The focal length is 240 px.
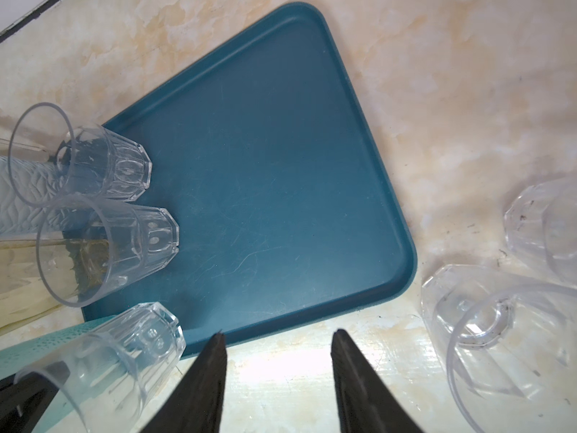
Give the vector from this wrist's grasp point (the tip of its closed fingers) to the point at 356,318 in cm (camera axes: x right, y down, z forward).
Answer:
(6.6, 4.1, 13.6)

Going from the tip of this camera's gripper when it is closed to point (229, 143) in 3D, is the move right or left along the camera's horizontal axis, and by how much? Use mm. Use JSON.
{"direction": "left", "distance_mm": 61}

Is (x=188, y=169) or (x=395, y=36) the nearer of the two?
(x=395, y=36)

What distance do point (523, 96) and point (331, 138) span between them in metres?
0.152

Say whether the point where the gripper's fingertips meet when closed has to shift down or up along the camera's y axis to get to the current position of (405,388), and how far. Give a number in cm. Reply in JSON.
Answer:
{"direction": "down", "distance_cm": 9.3}

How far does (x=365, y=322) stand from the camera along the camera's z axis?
0.230 metres

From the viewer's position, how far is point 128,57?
0.966 feet

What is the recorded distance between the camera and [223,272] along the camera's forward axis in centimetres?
26.1

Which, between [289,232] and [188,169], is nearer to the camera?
[289,232]

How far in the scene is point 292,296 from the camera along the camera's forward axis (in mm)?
243

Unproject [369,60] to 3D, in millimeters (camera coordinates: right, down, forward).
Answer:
(75, -137, 226)

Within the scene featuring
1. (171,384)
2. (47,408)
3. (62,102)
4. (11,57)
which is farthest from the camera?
(11,57)

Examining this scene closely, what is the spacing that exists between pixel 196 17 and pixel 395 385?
41.1 centimetres

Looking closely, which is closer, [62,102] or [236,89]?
[236,89]

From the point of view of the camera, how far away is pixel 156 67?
284 mm

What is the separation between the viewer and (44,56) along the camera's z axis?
33.2cm

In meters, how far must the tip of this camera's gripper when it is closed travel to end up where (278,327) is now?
0.160

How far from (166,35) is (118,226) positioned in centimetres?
22.5

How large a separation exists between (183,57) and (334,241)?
0.857ft

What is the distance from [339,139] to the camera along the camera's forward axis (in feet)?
0.756

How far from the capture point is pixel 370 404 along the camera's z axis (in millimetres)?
64

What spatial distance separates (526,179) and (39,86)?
59.0 centimetres

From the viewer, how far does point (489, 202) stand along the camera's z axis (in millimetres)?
205

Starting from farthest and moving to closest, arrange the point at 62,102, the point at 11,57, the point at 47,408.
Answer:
the point at 11,57 → the point at 62,102 → the point at 47,408

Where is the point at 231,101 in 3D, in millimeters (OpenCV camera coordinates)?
(-62, -116, 257)

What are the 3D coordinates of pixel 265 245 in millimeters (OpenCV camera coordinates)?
(-24, 27, 249)

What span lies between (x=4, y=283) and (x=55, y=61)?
0.303m
